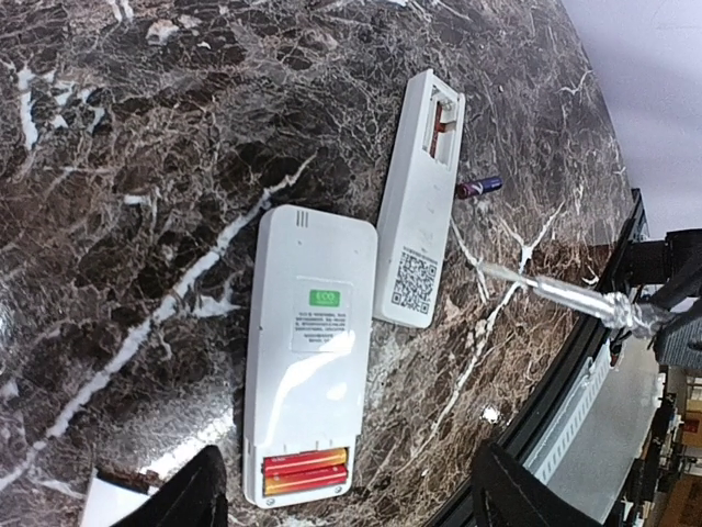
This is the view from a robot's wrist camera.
fingertip distance (the purple battery near [478, 187]): 19.6 centimeters
gap fingertips the red battery near [327, 477]: 8.2 centimeters
